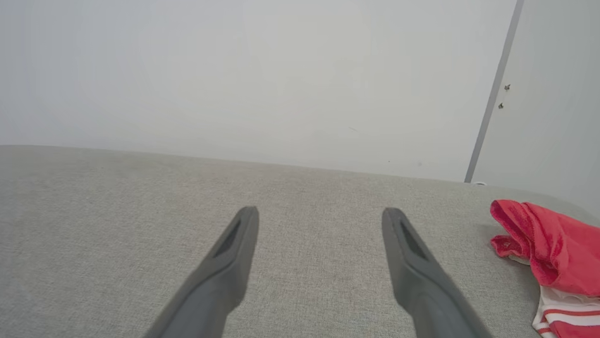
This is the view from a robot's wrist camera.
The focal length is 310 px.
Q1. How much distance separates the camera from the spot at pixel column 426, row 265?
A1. About 3.2 inches from the camera.

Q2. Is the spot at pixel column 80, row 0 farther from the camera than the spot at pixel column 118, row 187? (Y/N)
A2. Y

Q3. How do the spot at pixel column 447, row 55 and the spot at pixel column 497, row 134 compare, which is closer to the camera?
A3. That would be the spot at pixel column 447, row 55.

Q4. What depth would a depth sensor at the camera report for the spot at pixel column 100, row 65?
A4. That's 26.3 inches.

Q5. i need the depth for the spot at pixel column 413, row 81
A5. The camera is 23.4 inches from the spot at pixel column 413, row 81.

